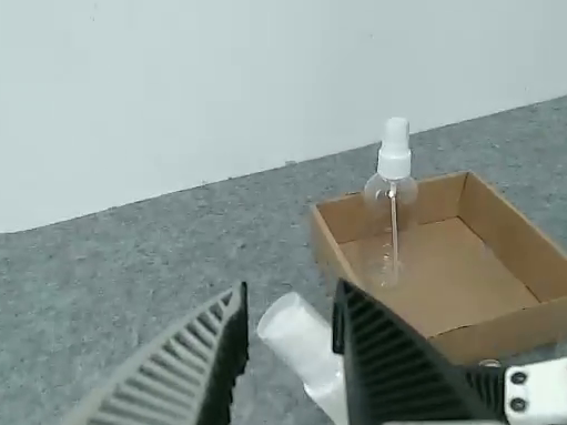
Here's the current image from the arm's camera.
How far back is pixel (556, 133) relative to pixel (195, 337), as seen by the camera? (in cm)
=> about 49.0 cm
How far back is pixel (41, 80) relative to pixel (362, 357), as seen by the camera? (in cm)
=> about 37.1 cm
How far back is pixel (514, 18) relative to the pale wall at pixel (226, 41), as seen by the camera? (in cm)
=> about 9.5 cm
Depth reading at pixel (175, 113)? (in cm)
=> about 52.7 cm
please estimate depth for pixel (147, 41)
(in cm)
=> about 48.4 cm
